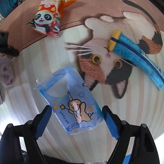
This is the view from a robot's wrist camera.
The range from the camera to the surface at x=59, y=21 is eleven centimetres.
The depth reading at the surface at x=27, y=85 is fifteen centimetres.
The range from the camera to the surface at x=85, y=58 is thirteen centimetres.
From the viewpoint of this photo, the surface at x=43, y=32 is eleven centimetres away.
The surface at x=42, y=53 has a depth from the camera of thirteen centimetres.
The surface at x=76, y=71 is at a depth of thirteen centimetres.
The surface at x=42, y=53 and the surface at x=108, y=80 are fourteen centimetres apart.
